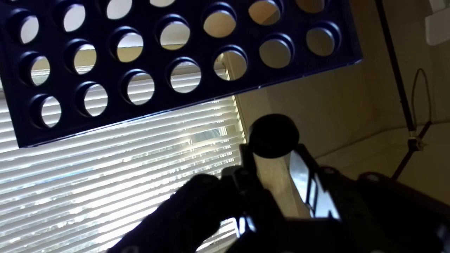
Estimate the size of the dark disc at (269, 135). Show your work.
Physical size ≈ 3.3 cm
Opposite edges: (249, 133), (298, 138)
Size in pixels = sqrt((298 - 249)^2 + (138 - 133)^2) = 49 px
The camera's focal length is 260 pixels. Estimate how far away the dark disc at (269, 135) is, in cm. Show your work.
Depth = focal length * physical size / size in pixels = 260 * 3.3 / 49 = 17.5 cm
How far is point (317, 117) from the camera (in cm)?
95.1
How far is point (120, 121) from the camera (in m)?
0.188
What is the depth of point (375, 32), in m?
1.021
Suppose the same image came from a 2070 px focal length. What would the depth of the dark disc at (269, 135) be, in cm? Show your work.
Depth = focal length * physical size / size in pixels = 2070 * 3.3 / 49 = 139.4 cm
